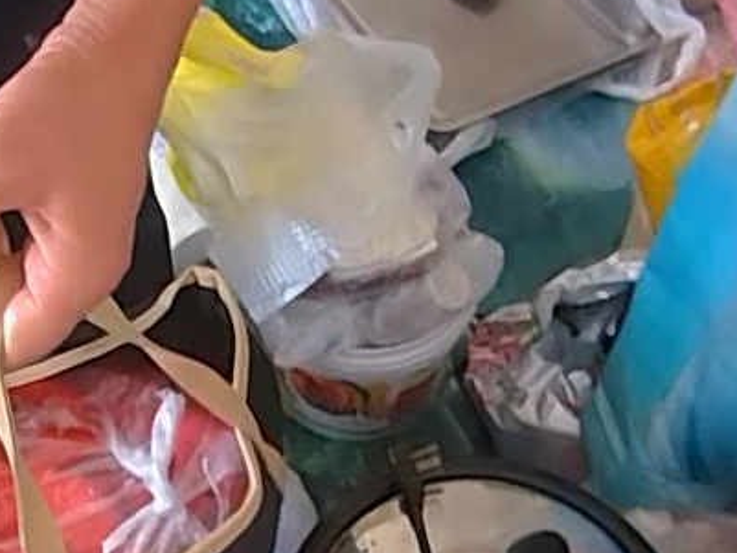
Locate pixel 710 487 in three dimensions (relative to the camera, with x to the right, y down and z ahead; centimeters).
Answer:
(24.2, 15.3, 78.3)

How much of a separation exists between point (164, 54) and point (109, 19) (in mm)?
23

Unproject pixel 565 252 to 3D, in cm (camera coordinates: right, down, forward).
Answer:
(20.9, -2.6, 116.2)

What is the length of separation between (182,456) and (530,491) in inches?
10.90

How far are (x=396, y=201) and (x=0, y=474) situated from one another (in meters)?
0.329

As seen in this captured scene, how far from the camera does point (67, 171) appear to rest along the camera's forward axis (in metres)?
0.325

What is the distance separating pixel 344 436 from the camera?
997 mm

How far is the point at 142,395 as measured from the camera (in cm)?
64.7

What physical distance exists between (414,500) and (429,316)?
173 mm

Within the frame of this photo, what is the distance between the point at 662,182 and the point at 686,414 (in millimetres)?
237

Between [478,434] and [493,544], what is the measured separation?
29.0 cm

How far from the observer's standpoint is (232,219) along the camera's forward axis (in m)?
0.747

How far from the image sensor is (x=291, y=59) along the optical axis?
2.285ft

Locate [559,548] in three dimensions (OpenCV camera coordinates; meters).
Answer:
(0.129, 0.188, 0.733)

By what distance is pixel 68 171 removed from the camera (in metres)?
0.325

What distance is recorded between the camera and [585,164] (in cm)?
123.5

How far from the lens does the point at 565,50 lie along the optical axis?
1.361m

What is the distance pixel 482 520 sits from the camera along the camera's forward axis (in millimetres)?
748
